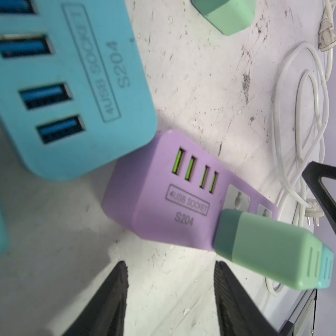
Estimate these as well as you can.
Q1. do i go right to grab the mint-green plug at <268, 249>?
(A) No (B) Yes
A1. B

